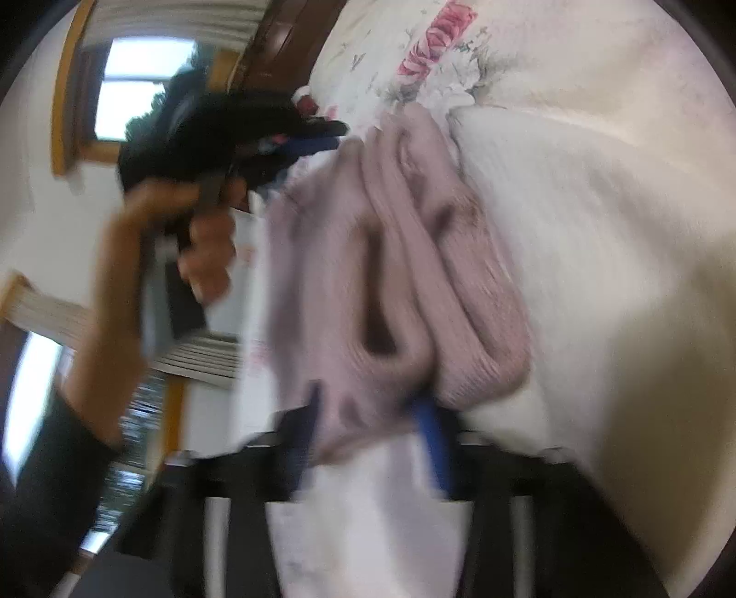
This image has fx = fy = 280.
<question>I want to know how far point (176, 311) is from the camera. Measure in meters.</question>
<answer>0.149 m</answer>
<question>Estimate the distance that separates point (150, 463) and point (160, 238). Measure in meters.</question>
<answer>1.807 m</answer>
<question>How far is the garment at (400, 258) from me, looking through this camera (meters)?</question>
<answer>0.126 m</answer>
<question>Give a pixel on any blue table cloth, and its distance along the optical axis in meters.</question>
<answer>no blue table cloth in this image</answer>
